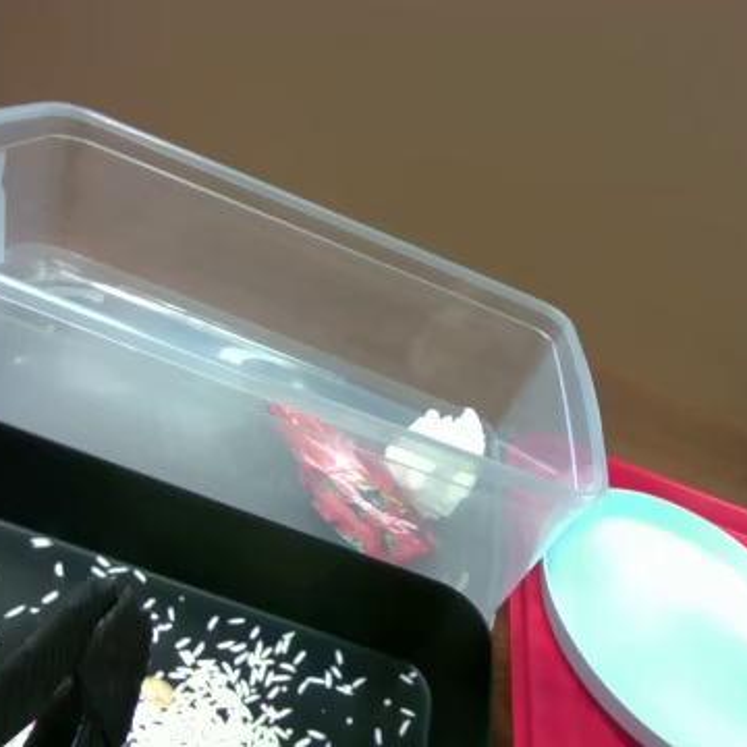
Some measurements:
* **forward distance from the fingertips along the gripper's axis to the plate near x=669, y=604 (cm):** 22
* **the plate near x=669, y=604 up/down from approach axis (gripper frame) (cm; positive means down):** 21
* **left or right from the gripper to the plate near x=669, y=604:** right
